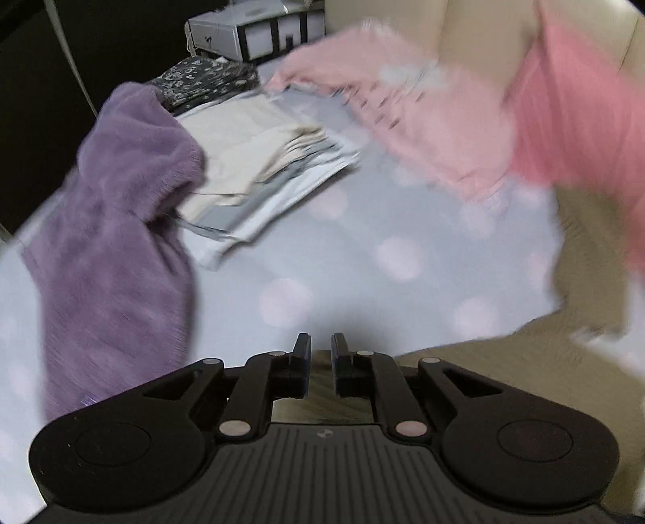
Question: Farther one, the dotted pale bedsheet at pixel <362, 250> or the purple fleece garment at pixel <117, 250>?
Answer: the dotted pale bedsheet

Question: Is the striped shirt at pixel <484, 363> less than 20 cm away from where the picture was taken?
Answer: no

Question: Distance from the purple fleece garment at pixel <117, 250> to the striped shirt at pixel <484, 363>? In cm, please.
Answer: 54.0 cm

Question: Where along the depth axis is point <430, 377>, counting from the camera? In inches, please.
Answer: 3.1 in

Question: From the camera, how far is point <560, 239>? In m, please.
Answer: 0.452 m

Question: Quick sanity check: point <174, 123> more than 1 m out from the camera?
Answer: no

